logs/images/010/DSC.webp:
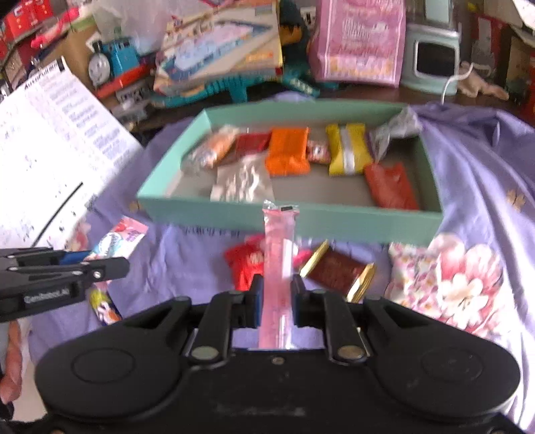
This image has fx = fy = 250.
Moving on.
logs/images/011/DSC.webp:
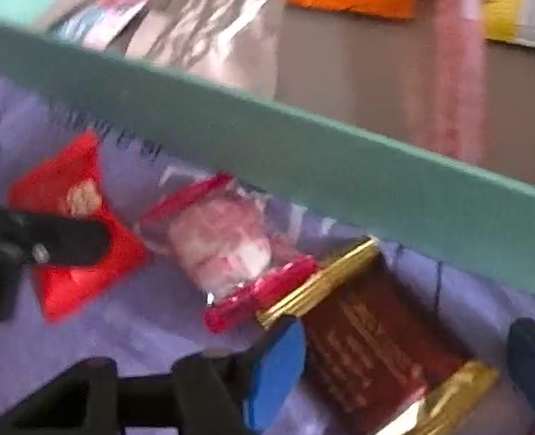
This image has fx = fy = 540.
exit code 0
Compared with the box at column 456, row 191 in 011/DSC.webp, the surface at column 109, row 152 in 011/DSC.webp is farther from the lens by 0.110 m.
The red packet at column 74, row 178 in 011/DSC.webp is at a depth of 0.224 m.
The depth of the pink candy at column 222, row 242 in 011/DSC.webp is 0.188 m.
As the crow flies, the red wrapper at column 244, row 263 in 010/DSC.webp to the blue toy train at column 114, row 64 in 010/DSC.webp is 0.675 m.
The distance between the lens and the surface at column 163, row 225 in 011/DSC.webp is 0.217 m.
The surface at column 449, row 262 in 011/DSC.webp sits 0.175 m from the camera.
